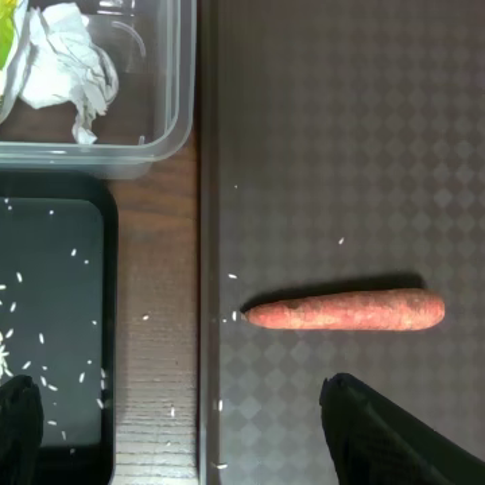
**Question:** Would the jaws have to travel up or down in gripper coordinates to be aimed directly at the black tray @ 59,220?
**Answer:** down

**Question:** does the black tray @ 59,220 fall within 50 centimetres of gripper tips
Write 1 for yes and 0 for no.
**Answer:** 1

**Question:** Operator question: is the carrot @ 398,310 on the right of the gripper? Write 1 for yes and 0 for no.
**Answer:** 1

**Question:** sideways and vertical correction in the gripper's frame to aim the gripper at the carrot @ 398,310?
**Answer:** 13.8 centimetres right, 8.6 centimetres down

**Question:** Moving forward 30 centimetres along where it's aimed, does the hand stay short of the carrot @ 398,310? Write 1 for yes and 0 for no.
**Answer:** 0

